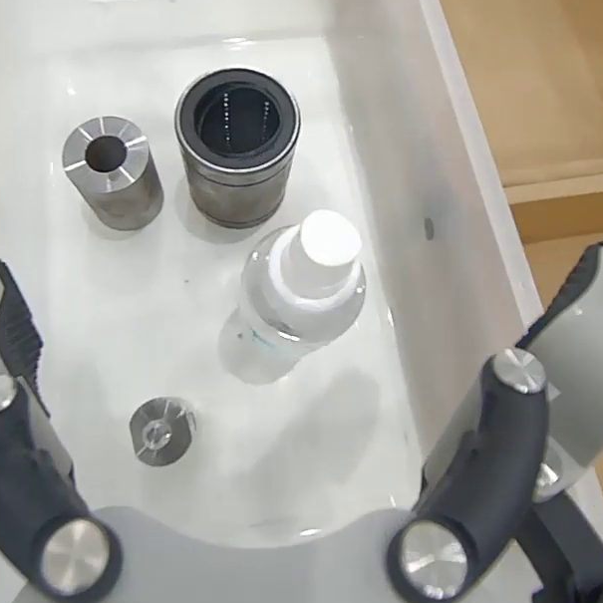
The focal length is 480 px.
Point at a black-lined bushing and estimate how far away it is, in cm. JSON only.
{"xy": [236, 120], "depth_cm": 21.9}
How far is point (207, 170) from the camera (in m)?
0.19
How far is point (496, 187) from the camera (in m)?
0.16
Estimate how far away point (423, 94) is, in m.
0.19
